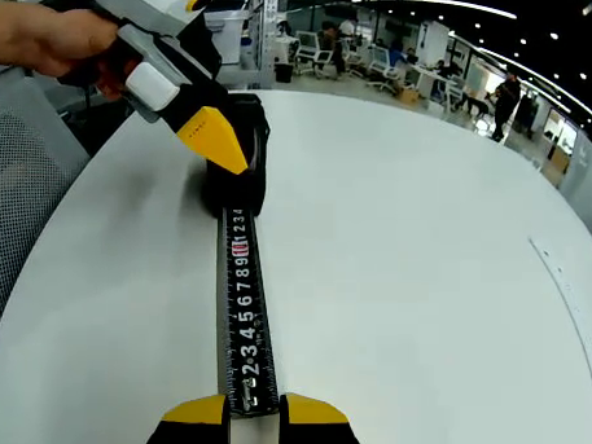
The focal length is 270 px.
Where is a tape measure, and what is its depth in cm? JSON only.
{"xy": [250, 388], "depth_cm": 11.3}
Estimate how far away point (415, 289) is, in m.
0.17
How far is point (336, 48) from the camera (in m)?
3.35
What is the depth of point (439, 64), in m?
3.07
